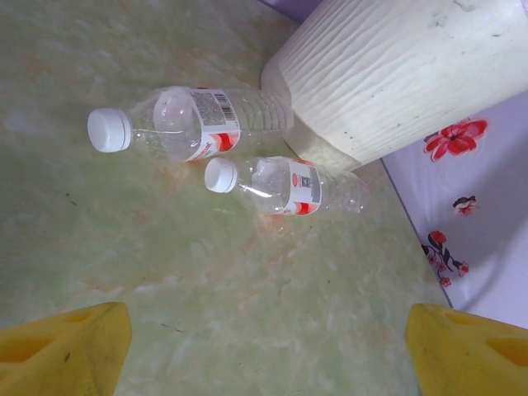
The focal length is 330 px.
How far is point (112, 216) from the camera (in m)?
0.250
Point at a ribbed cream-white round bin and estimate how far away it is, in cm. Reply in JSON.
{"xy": [376, 74], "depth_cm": 34.6}
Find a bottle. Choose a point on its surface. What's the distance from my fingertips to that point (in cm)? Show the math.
Where the fingertips would meet: at (267, 299), depth ≈ 9.5 cm
Bottle: at (186, 124), depth ≈ 26.4 cm
Ahead = object depth - fingertip depth = 26.4 - 9.5 = 16.9 cm
Right of the fingertips ≈ -6.5 cm
Down from the fingertips ≈ -9.0 cm
Straight-line distance = sqrt(ahead^2 + right^2 + down^2) = sqrt(16.9^2 + (-6.5)^2 + (-9.0)^2) = 20.2 cm
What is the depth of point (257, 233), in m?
0.349
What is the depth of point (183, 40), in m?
0.400
